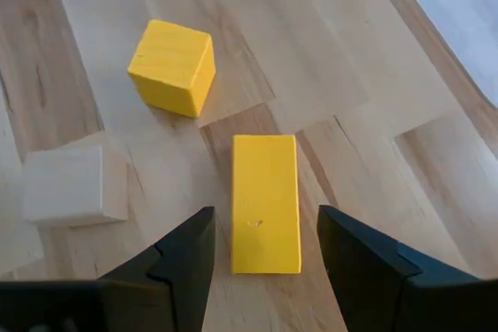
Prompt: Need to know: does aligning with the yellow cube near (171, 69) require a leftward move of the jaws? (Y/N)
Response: Y

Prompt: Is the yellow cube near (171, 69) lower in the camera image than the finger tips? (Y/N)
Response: N

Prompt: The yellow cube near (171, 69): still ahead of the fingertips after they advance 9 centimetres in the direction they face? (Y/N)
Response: N

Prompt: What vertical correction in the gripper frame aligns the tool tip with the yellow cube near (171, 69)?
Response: up: 5.0 centimetres

